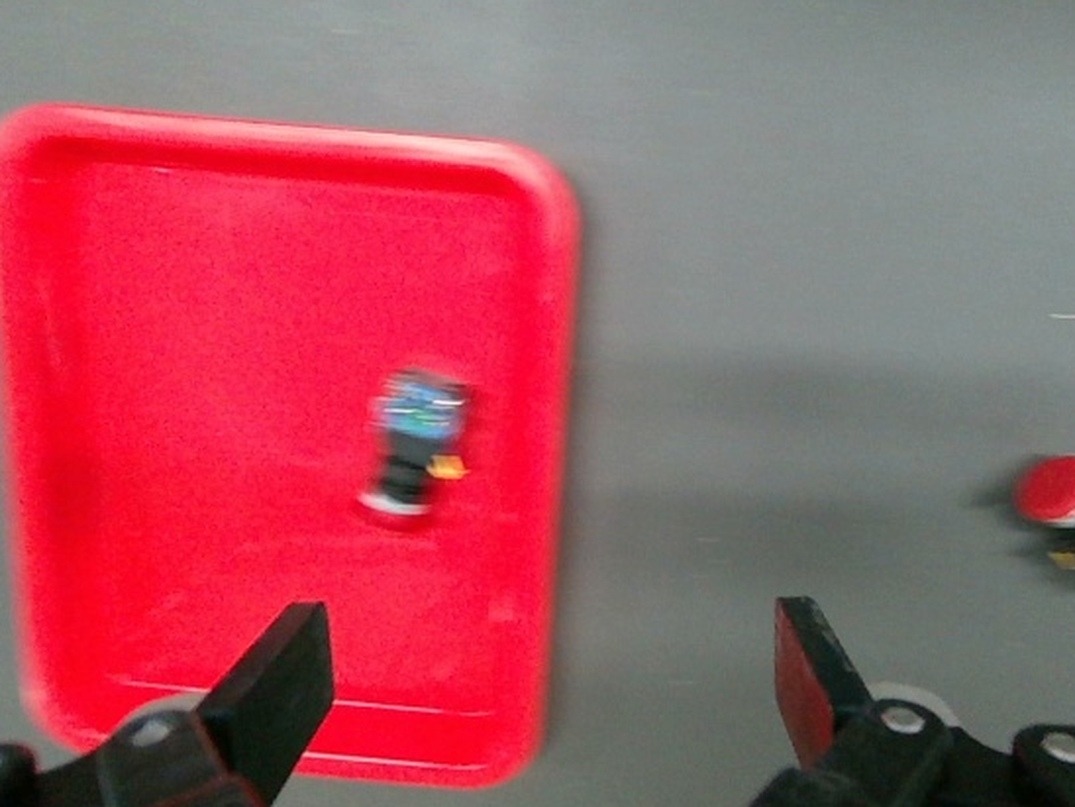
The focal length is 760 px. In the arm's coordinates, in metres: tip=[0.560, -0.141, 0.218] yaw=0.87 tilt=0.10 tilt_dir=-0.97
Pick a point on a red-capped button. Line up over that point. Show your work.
Red-capped button: pixel (1066, 482)
Spot straight below the gripper: (594, 405)
Error right in the picture ≈ 0.230 m
Error up in the picture ≈ -0.038 m
Picture right, in the arm's axes = (cos(yaw), sin(yaw)) = (cos(0.87), sin(0.87)) = (0.645, 0.764)
Picture up, in the arm's axes = (-sin(yaw), cos(yaw)) = (-0.764, 0.645)
Move = error right * picture right + error up * picture up = 0.230 * (0.645, 0.764) + (-0.038) * (-0.764, 0.645) = (0.177, 0.151) m
Goal = tip + move = (0.560, -0.141) + (0.177, 0.151) = (0.737, 0.010) m
Distance to move = sqrt(0.177^2 + 0.151^2) = 0.233 m
Already lined up (within 0.02 m)? 0.233 >= 0.02, so no
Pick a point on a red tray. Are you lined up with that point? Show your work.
Red tray: pixel (212, 283)
Spot straight below the gripper: (594, 405)
Error right in the picture ≈ -0.185 m
Error up in the picture ≈ 0.066 m
Picture right, in the arm's axes = (cos(yaw), sin(yaw)) = (cos(0.87), sin(0.87)) = (0.645, 0.764)
Picture up, in the arm's axes = (-sin(yaw), cos(yaw)) = (-0.764, 0.645)
Move = error right * picture right + error up * picture up = -0.185 * (0.645, 0.764) + 0.066 * (-0.764, 0.645) = (-0.170, -0.099) m
Goal = tip + move = (0.560, -0.141) + (-0.170, -0.099) = (0.390, -0.240) m
Distance to move = sqrt((-0.170)^2 + (-0.099)^2) = 0.197 m
Lined up (within 0.02 m)? 0.197 >= 0.02, so no
